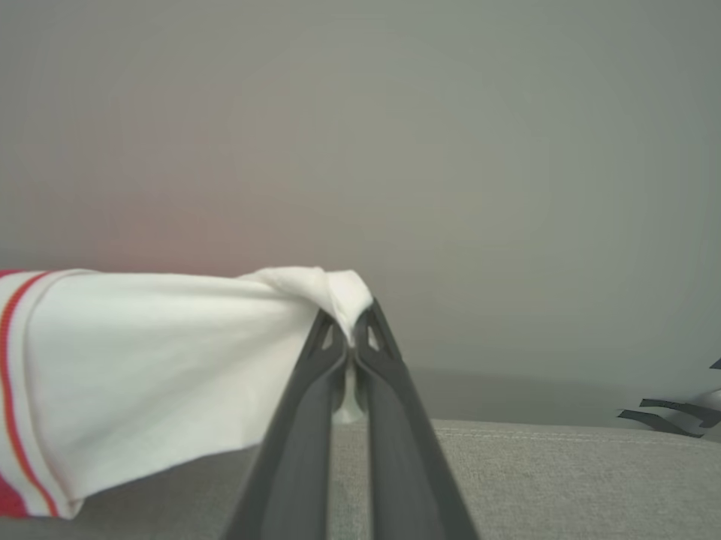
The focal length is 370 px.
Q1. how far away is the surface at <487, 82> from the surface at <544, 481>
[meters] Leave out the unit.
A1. 0.250

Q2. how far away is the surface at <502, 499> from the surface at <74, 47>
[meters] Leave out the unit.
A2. 0.391

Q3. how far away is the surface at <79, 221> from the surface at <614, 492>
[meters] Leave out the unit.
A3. 0.458

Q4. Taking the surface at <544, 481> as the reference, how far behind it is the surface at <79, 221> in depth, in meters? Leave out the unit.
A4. 0.078

